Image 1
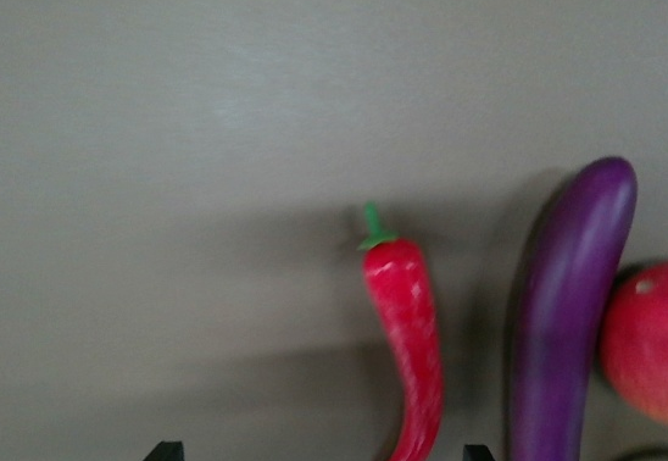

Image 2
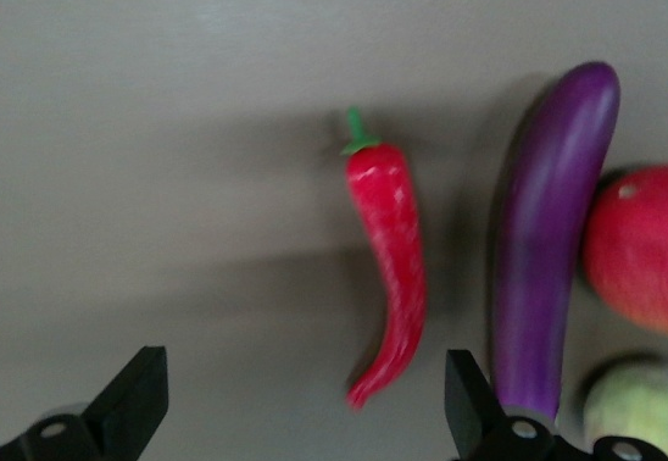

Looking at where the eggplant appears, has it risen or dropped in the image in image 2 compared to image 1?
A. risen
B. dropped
A
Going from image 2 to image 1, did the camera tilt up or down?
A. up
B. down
A
